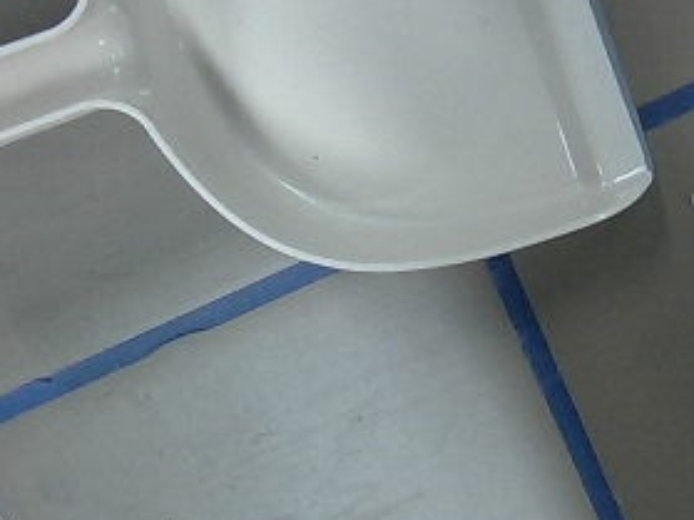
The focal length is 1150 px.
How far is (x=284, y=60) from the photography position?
1.451 feet

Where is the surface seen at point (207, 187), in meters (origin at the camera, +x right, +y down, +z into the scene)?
(-0.050, -0.026, 0.424)

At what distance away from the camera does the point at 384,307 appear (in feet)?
1.53

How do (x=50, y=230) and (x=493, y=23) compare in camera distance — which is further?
(x=50, y=230)

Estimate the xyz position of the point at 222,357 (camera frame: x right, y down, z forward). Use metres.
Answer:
(-0.051, 0.040, 0.474)

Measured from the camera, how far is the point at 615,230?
1.494ft

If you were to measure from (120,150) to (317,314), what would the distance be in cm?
10.3

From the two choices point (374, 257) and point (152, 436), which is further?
point (152, 436)

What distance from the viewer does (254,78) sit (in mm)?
445

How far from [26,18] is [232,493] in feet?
0.69

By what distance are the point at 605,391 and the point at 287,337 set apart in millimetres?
131

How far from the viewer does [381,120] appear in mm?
440

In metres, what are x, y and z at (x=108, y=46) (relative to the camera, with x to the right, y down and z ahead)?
(-0.086, -0.077, 0.425)

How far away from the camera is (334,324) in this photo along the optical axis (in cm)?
46.9

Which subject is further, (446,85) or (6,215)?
(6,215)

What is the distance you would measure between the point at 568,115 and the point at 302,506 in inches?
7.51

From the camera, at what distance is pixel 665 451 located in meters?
0.46

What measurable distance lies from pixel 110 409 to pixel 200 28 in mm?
160

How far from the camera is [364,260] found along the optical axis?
0.42 metres

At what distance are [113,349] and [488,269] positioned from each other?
158 mm

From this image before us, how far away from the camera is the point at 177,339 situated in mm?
475
